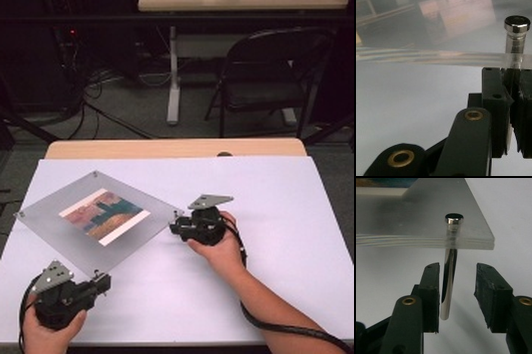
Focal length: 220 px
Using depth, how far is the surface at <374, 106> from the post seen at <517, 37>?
approximately 13.6 centimetres
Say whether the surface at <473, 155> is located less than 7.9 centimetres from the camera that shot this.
yes
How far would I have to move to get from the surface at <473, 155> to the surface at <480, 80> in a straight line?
approximately 15.8 centimetres
